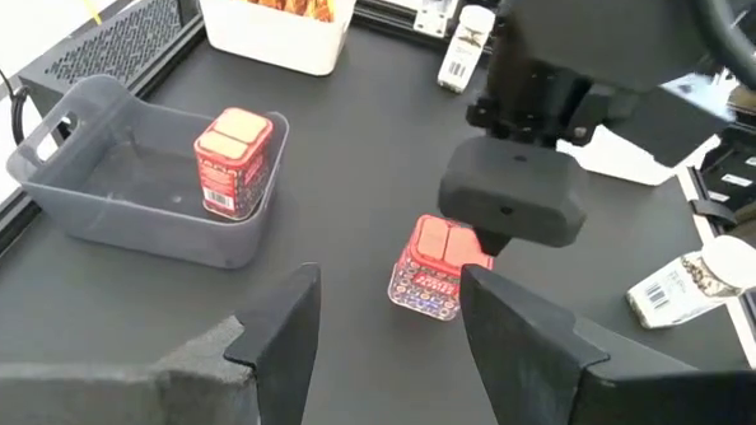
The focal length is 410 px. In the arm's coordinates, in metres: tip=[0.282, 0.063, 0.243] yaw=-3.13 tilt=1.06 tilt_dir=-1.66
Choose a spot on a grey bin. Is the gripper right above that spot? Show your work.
Grey bin: at (115, 188)
Going straight down, the gripper lands: below the image
Gap right in the image ≈ -0.208 m
Gap up in the image ≈ 0.226 m
Image right, in the arm's axes = (cos(yaw), sin(yaw)) = (cos(-3.13), sin(-3.13)) = (-1.000, -0.012)
Image up, in the arm's axes = (-sin(yaw), cos(yaw)) = (0.012, -1.000)
Move = gap right * image right + gap up * image up = -0.208 * (-1.000, -0.012) + 0.226 * (0.012, -1.000) = (0.211, -0.224) m
Target = tip + move = (0.282, 0.063) + (0.211, -0.224) = (0.493, -0.161) m
Distance to move = sqrt(0.211^2 + (-0.224)^2) = 0.308 m
Lined up (within 0.02 m)? 0.308 >= 0.02, so no
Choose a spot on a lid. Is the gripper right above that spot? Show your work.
Lid: at (728, 255)
Going straight down, the gripper lands: below the image
Gap right in the image ≈ 0.336 m
Gap up in the image ≈ 0.144 m
Image right, in the arm's axes = (cos(yaw), sin(yaw)) = (cos(-3.13), sin(-3.13)) = (-1.000, -0.012)
Image up, in the arm's axes = (-sin(yaw), cos(yaw)) = (0.012, -1.000)
Move = gap right * image right + gap up * image up = 0.336 * (-1.000, -0.012) + 0.144 * (0.012, -1.000) = (-0.334, -0.148) m
Target = tip + move = (0.282, 0.063) + (-0.334, -0.148) = (-0.052, -0.085) m
Distance to move = sqrt((-0.334)^2 + (-0.148)^2) = 0.365 m
Lined up (within 0.02 m)? 0.365 >= 0.02, so no
